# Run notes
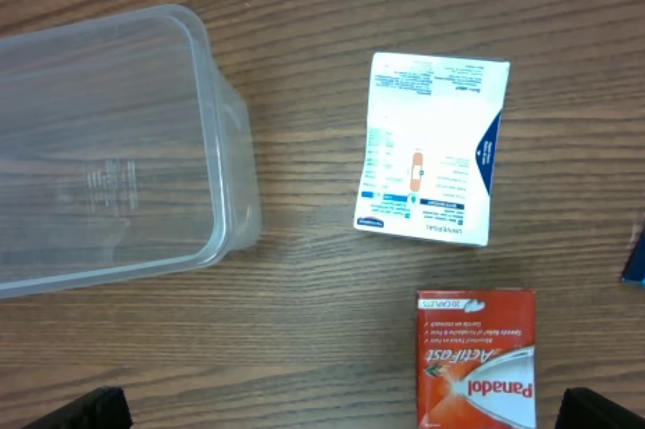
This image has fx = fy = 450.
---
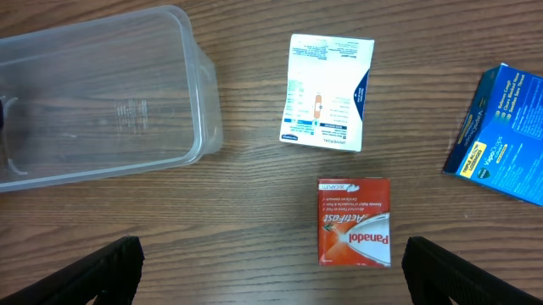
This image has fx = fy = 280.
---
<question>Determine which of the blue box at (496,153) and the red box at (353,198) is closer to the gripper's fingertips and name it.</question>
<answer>The red box.</answer>
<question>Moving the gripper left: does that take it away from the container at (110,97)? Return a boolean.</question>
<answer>False</answer>
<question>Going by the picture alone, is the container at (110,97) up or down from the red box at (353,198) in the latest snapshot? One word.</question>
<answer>Up.</answer>
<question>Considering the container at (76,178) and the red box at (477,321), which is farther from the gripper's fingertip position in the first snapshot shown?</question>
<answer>The container.</answer>
